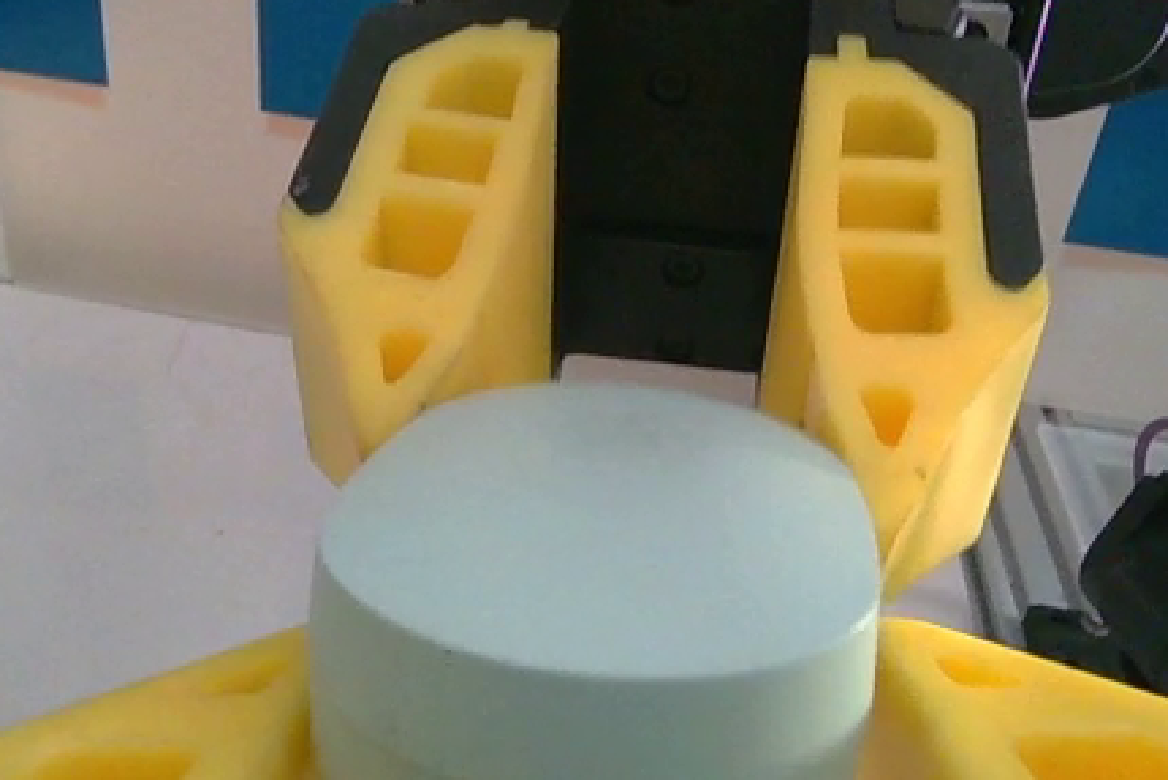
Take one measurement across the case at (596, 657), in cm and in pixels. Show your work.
Actual span ~ 3.7 cm
Edge pixels: (311, 657), (876, 657)
Span in pixels = 876 - 311 = 565 px
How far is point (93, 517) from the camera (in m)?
0.548
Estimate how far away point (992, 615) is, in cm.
56.0
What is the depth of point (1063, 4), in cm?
21.8
